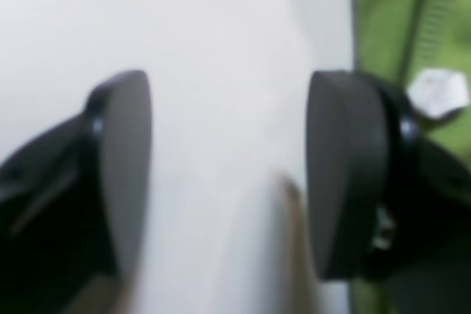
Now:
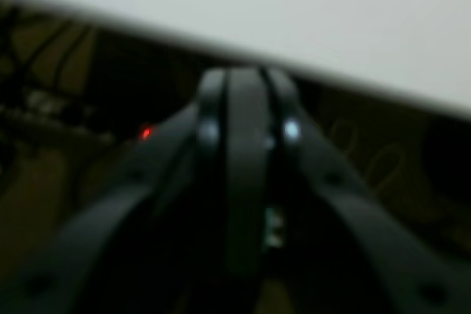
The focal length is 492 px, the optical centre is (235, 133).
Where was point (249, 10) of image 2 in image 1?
out of view
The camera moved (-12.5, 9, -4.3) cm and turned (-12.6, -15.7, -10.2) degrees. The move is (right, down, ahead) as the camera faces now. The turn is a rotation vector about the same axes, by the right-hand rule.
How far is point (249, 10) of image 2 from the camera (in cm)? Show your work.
Same point in image 1: out of view, so can't triangulate
Depth ≈ 15.8 cm
